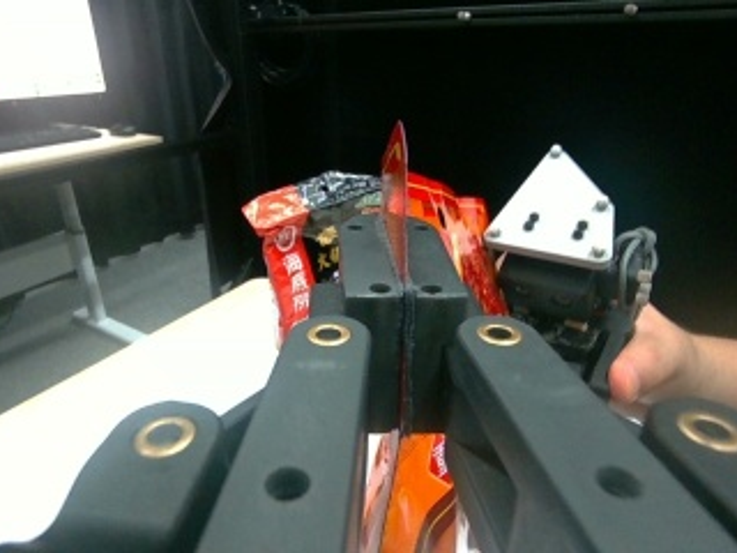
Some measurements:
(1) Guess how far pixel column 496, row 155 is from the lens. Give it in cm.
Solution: 101.2 centimetres
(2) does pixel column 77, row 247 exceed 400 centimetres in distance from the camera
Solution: no
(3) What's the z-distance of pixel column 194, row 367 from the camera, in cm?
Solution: 55.7 centimetres
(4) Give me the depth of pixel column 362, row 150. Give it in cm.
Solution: 126.1 centimetres
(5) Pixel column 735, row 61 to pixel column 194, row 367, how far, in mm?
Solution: 854 millimetres
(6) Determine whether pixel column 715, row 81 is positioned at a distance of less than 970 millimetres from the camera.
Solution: yes
